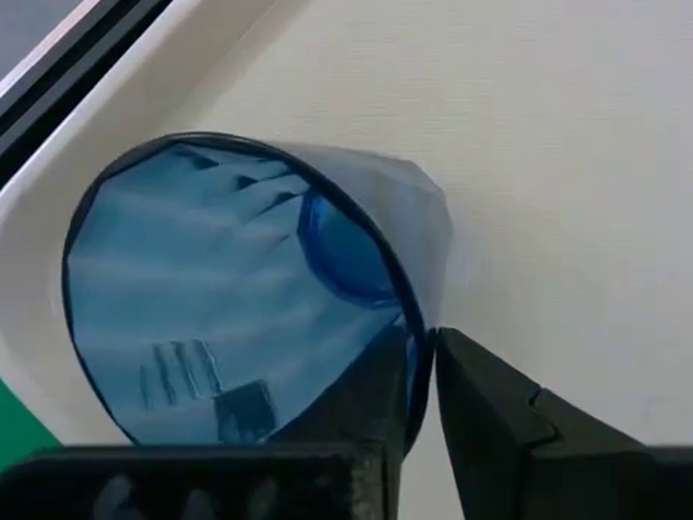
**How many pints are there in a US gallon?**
There are 8 pints in a US gallon.

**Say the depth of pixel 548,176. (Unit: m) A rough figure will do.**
approx. 0.21 m

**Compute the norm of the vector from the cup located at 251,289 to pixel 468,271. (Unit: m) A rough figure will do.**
approx. 0.11 m

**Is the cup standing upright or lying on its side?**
Lying on its side

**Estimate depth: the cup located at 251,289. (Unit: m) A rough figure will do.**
approx. 0.14 m

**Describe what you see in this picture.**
A black gripper holds the rim of a translucent blue cup with a dark edge, over a pale cream surface with a bit of green at the lower left.

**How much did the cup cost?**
The photo doesn't show a price, so I can't tell what the cup cost.

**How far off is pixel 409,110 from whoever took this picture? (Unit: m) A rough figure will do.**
approx. 0.22 m

